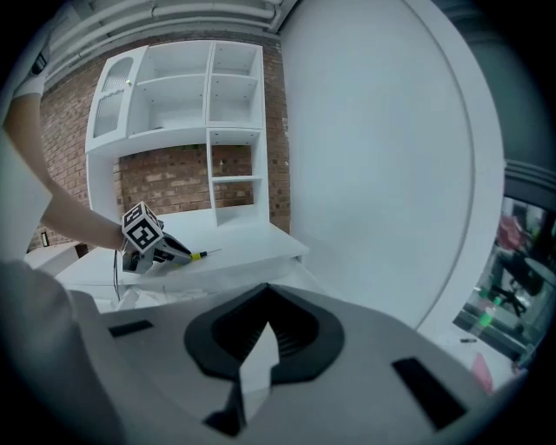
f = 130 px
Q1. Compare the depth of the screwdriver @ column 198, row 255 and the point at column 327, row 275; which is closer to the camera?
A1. the screwdriver @ column 198, row 255

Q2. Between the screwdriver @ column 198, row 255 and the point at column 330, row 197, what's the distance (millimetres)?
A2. 674 millimetres

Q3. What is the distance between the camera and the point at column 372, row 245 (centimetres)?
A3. 49.6 centimetres

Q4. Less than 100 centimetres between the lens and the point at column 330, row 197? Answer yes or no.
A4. yes

